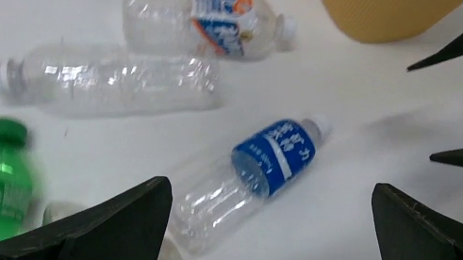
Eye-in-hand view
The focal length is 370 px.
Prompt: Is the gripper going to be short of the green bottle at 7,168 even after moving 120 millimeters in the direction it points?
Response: Nope.

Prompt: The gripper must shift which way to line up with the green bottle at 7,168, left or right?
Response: left

